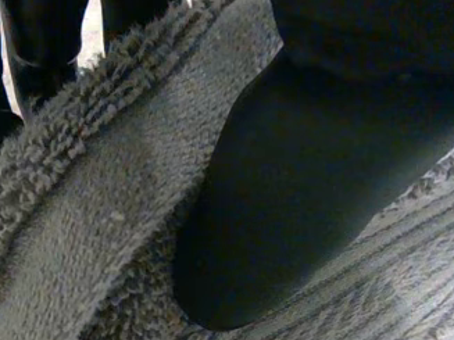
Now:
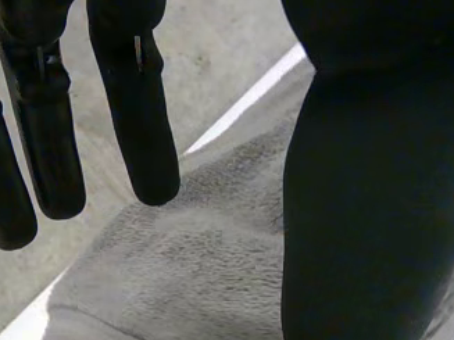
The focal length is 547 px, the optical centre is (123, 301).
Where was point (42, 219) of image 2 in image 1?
out of view
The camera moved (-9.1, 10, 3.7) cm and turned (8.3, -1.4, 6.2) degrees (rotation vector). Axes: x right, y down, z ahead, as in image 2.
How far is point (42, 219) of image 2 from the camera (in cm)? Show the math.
Same point in image 1: out of view, so can't triangulate
Depth by eye ~ 66.1 cm
